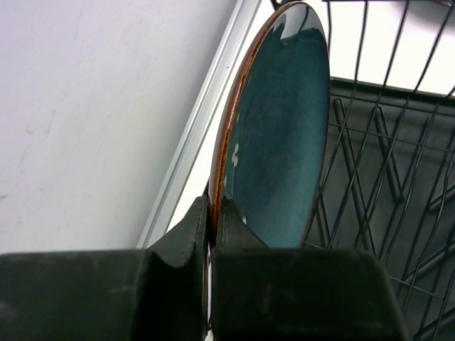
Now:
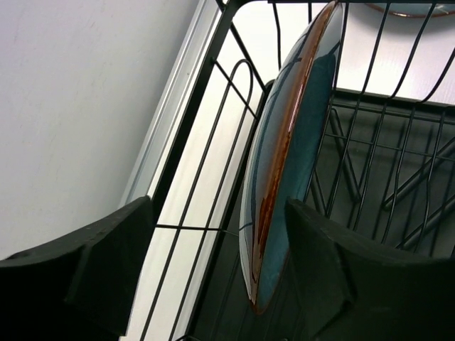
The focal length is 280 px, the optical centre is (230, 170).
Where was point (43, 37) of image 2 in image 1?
[98, 34]
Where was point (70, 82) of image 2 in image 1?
[119, 76]
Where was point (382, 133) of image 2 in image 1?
[431, 133]
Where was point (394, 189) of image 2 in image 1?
[442, 191]
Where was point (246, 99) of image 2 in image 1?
hidden
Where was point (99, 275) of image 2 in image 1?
on the gripper
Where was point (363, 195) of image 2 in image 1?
[408, 196]
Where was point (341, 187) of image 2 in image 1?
[384, 187]
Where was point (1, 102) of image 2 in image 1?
[61, 96]
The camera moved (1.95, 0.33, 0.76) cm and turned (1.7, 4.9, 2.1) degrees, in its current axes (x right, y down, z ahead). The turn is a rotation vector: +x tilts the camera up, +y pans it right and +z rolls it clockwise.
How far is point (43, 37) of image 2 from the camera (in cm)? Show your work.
Match in image 1: (98, 34)
Lens distortion: small
With the camera's turn undone = (98, 34) rotated by (-1.7, -4.9, -2.1) degrees = (65, 44)
Shift in x = 65 - 43 = 22 px
Pixels from centre = 65 - 230 = -165 px
Depth = (focal length * move right - pixels from centre * move ahead) / shift = (280 * 1.95 - (-165) * 0.76) / 22 = (546 - (-125.4)) / 22 = 671.4 / 22 = 30.5 cm
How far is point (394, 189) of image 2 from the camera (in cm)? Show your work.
Match in image 1: (442, 191)
Lens distortion: small
With the camera's turn undone = (442, 191) rotated by (-1.7, -4.9, -2.1) degrees = (408, 191)
Shift in x = 408 - 394 = 14 px
Pixels from centre = 408 - 230 = 178 px
Depth = (focal length * move right - pixels from centre * move ahead) / shift = (280 * 1.95 - 178 * 0.76) / 14 = (546 - 135.28) / 14 = 410.72 / 14 = 29.3 cm
